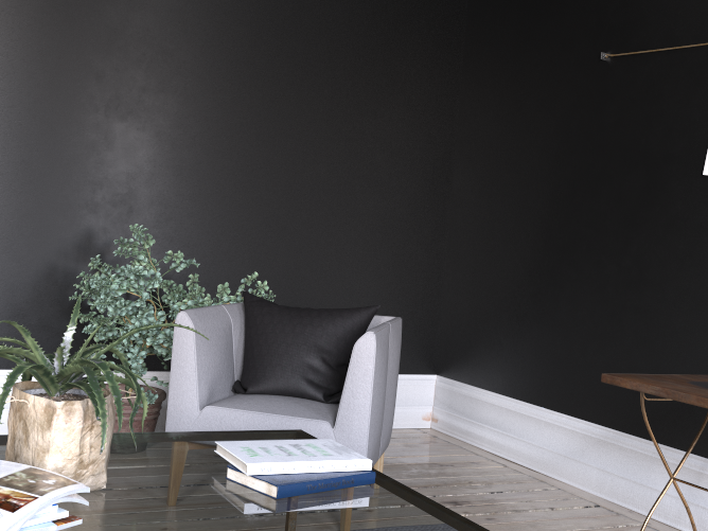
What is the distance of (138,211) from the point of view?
5.00 metres

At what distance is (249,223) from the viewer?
5294mm

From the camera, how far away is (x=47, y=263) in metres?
4.80

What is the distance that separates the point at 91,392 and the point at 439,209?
415 cm

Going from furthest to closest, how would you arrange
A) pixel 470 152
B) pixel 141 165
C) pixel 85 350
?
pixel 470 152 → pixel 141 165 → pixel 85 350

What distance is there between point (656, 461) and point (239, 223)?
2503mm

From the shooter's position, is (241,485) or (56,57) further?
(56,57)

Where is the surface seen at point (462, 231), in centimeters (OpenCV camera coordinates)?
(67, -21, 577)

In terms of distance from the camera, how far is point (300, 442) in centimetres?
231

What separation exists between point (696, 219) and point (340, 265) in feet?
7.04

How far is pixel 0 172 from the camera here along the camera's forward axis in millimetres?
4671

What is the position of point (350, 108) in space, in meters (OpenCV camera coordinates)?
(-0.02, -0.93, 5.54)

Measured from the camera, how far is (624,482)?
440 centimetres

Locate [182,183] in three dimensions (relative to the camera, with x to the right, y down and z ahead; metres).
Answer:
(-0.93, -0.45, 5.10)

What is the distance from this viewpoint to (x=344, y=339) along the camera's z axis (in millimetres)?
3869

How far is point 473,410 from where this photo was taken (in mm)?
5529

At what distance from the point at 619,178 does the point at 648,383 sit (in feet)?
5.12

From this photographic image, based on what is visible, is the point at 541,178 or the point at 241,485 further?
the point at 541,178

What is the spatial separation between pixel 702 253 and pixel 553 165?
1135 mm

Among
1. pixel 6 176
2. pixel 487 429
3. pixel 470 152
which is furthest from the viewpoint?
pixel 470 152

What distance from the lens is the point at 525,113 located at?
17.3 feet

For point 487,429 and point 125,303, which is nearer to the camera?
point 125,303

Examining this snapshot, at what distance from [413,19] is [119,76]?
1.86 metres
